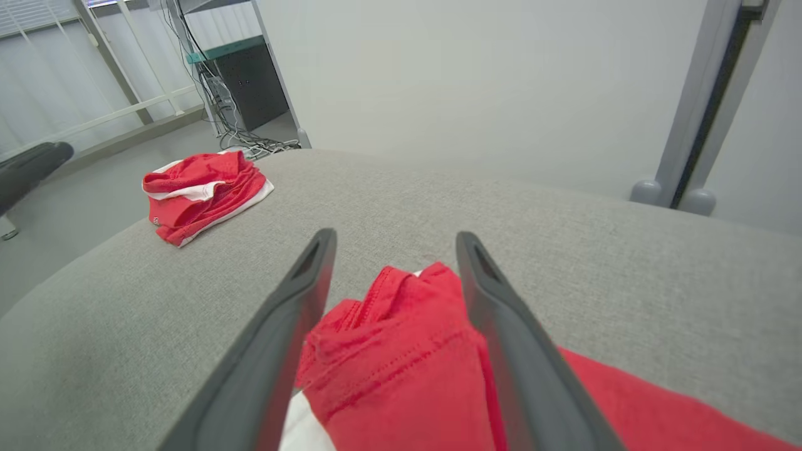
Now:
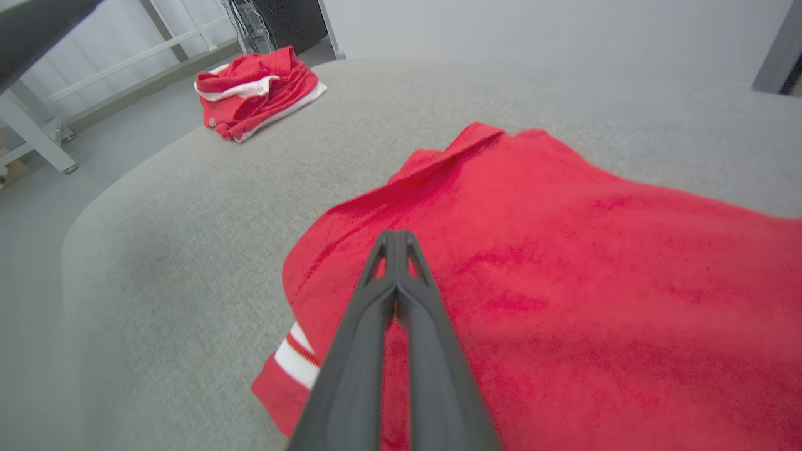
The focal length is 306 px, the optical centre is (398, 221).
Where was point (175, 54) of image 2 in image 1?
[140, 117]
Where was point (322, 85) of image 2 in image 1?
[269, 185]
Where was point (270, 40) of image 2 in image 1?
[237, 110]
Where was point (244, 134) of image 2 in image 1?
[184, 239]
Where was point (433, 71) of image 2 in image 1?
[372, 176]
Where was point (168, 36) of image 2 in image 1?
[134, 100]
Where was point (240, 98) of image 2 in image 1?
[186, 199]
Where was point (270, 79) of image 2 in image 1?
[216, 184]
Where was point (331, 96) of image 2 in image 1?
[276, 198]
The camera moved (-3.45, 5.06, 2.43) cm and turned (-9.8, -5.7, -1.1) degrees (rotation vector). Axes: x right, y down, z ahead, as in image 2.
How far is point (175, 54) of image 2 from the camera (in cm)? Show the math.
Match in image 1: (140, 117)
Lens distortion: small
Corrected for the turn = (140, 117) rotated by (9.8, 5.7, 1.1) degrees = (174, 60)
Disparity in y = 60 - 54 = 6 px, too small to triangulate
Depth by eye: about 233.9 cm
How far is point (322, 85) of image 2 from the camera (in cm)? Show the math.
Match in image 1: (269, 185)
Lens distortion: small
Corrected for the turn = (269, 185) rotated by (9.8, 5.7, 1.1) degrees = (301, 130)
Disparity in y = 130 - 85 = 45 px
Pixels from centre = 130 - 221 = -91 px
Depth = (focal length * move down - pixels from centre * move ahead) / disparity = (306 * 5.06 - (-91) * 2.43) / 45 = (1548.36 - (-221.13)) / 45 = 1769.49 / 45 = 39.3 cm
